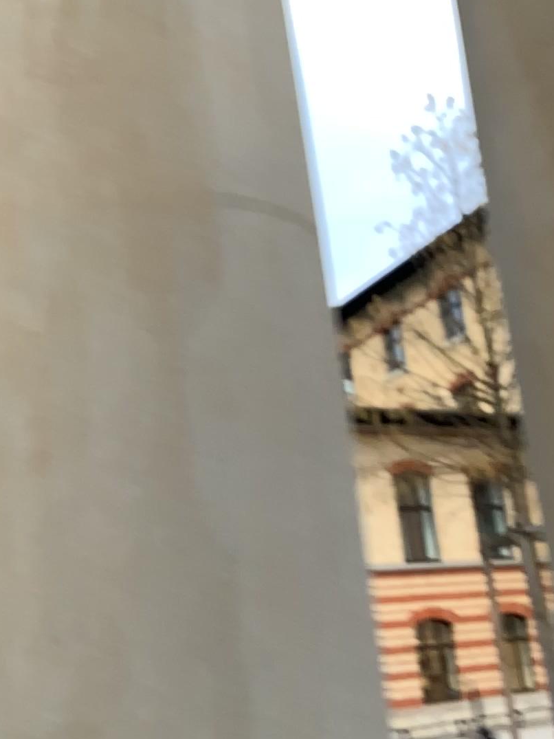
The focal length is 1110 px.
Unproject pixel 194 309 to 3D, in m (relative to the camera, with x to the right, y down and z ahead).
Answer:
(-0.07, -0.05, 0.92)

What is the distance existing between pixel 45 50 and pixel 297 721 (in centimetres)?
61

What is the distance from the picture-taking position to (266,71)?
105cm

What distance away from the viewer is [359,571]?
0.94m

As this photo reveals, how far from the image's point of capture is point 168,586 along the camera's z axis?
84cm

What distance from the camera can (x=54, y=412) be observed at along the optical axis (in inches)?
35.1

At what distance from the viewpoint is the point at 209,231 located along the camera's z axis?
3.10 ft

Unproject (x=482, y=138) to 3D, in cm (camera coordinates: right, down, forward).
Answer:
(29, -32, 153)

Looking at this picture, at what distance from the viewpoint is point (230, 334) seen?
92 centimetres

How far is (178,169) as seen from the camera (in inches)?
37.7

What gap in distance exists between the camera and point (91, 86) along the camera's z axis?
3.20 ft

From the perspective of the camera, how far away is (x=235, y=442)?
89 cm

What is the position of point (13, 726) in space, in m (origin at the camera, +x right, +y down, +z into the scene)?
(-0.19, 0.26, 0.84)
